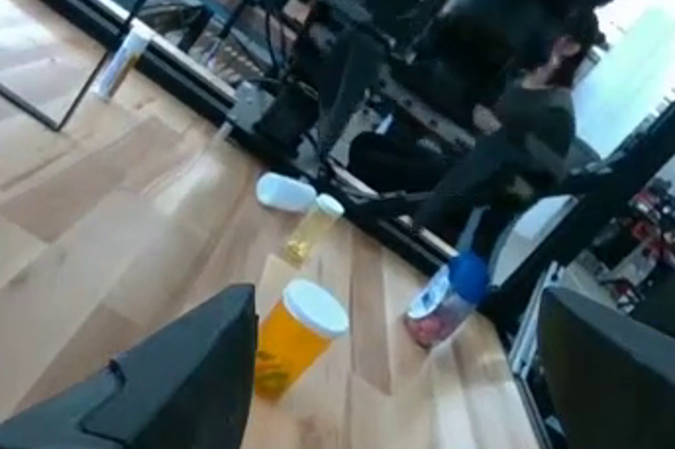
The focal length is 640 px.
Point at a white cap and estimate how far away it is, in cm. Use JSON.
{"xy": [316, 310], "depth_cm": 38.8}
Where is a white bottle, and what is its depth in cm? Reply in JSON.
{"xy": [285, 193], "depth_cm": 65.5}
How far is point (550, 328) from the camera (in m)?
0.102
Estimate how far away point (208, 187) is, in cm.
59.6
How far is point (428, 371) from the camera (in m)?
0.585
